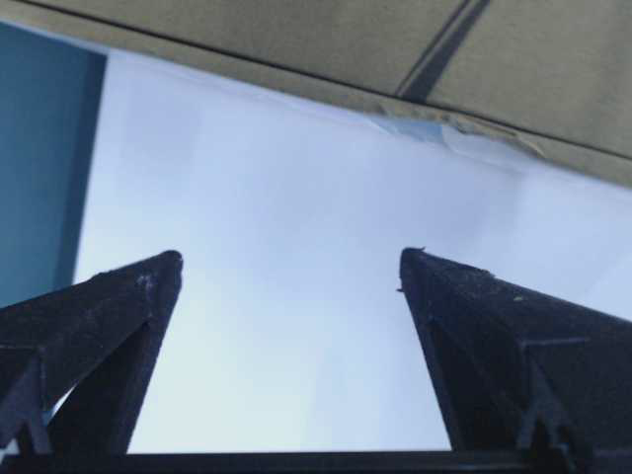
The spot at 380,436 is at a depth of 29.4 centimetres.
Relative to the camera, the spot at 223,443 sits at a depth of 31.3 centimetres.
The camera sees the spot at 396,242 at a depth of 27.6 centimetres.
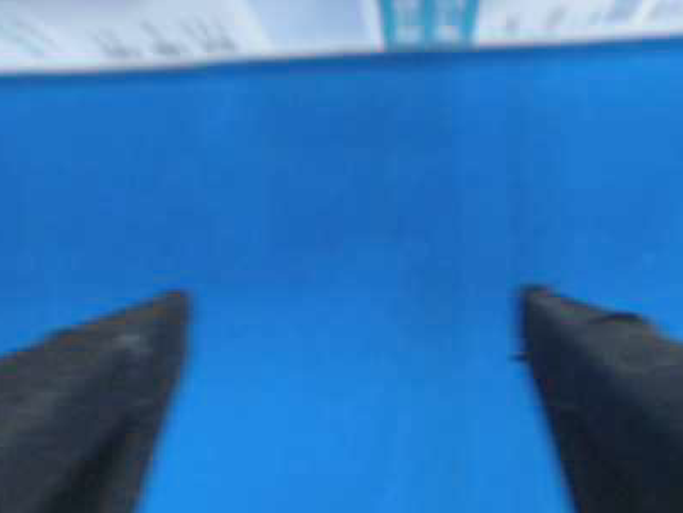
The spot at 398,473 is at a depth of 27.9 centimetres.
Relative to the camera, the spot at 129,272 sits at a depth of 28.0 centimetres.
The camera sees the spot at 614,2 at a depth of 23.3 centimetres.
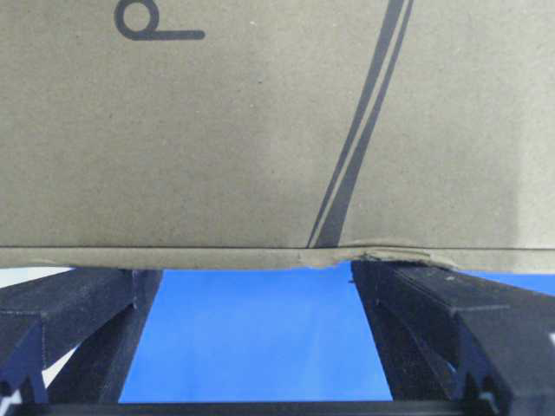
The spot at 549,96 is at a depth of 11.9 centimetres.
Relative to the camera, the spot at 450,68 sits at a depth of 11.8 centimetres.
The camera sees the spot at 192,243 at a depth of 12.2 centimetres.
